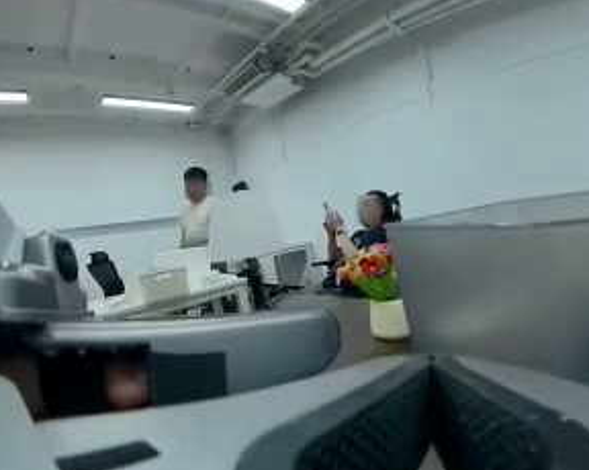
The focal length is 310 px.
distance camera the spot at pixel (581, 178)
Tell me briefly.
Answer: Close to 5.3 feet.
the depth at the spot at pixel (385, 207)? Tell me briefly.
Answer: Looks like 6.5 feet.
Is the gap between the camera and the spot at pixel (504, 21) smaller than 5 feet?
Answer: no
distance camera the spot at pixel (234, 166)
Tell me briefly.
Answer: 20.1 feet from the camera.
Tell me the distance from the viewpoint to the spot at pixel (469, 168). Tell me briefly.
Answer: Its depth is about 8.0 feet.
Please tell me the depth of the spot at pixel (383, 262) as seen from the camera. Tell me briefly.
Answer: It's roughly 1.9 feet from the lens.
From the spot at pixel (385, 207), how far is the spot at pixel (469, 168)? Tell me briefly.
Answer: ~3.7 feet
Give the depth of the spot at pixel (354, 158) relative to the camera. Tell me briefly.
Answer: The spot at pixel (354, 158) sits about 11.8 feet away.
